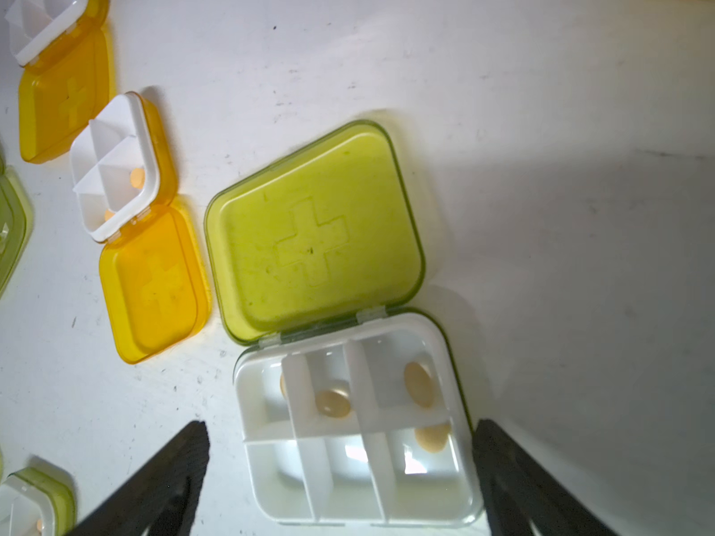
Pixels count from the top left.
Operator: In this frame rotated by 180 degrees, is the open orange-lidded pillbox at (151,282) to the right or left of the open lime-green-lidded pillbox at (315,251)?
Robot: right
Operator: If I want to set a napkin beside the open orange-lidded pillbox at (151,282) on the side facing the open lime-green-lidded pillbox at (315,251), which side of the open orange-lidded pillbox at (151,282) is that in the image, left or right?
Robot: right
